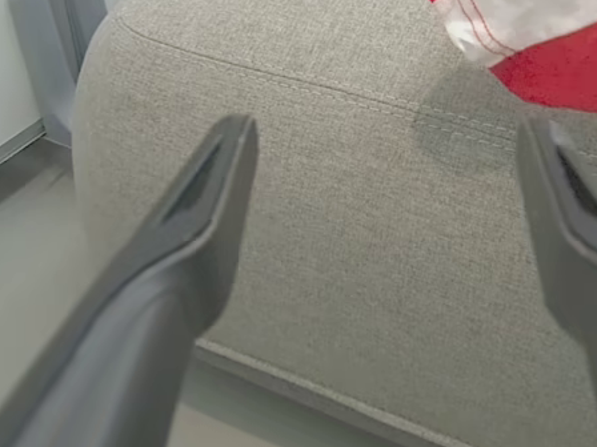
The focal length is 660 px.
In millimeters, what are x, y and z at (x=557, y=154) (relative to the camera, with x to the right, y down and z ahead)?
(40, -10, 96)

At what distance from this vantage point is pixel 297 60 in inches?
13.75

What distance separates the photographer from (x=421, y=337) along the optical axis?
37.0 cm

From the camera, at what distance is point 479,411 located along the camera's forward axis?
0.390m

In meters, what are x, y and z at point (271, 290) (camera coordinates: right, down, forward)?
(-0.015, 0.039, 0.406)

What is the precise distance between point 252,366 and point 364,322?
0.121 m

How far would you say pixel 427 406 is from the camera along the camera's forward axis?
412mm

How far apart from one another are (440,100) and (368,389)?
19.9 cm

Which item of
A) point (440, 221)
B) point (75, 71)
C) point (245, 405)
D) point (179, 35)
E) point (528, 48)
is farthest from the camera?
point (75, 71)

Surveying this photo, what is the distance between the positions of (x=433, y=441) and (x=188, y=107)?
25.7 cm

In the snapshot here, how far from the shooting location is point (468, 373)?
372mm

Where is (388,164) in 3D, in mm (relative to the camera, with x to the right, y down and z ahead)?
(46, -30, 330)

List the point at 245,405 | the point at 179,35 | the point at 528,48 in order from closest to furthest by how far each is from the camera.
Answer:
the point at 528,48
the point at 179,35
the point at 245,405

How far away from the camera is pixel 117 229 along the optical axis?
0.448m

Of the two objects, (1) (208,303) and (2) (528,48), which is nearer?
(1) (208,303)

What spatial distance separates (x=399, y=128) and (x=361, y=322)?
0.121 meters

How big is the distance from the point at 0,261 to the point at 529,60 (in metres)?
0.591

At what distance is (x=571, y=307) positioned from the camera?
0.087m

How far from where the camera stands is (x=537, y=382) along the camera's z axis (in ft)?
1.153

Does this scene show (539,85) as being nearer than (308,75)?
Yes

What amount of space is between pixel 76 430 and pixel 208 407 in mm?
526

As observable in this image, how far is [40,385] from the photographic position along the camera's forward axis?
7.0 centimetres

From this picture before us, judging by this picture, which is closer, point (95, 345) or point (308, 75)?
point (95, 345)
